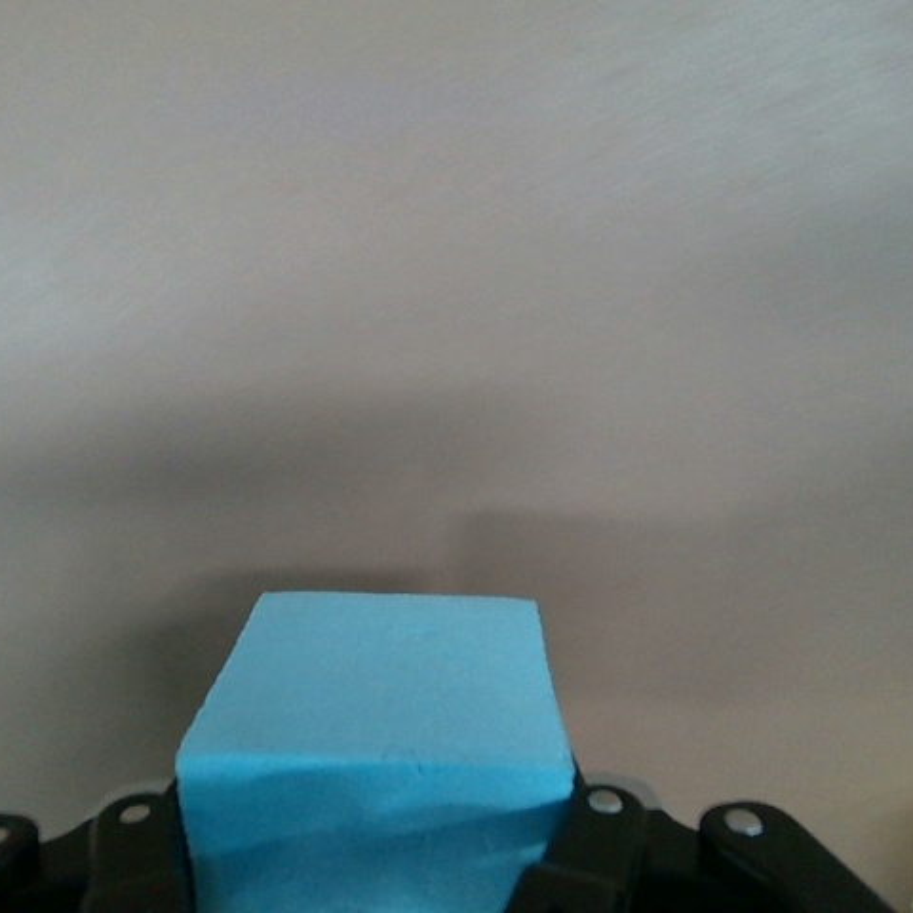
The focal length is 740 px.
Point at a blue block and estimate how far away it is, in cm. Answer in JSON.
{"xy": [377, 759], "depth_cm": 10.7}
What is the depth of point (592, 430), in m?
0.22
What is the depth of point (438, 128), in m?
0.20
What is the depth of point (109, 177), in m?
0.21
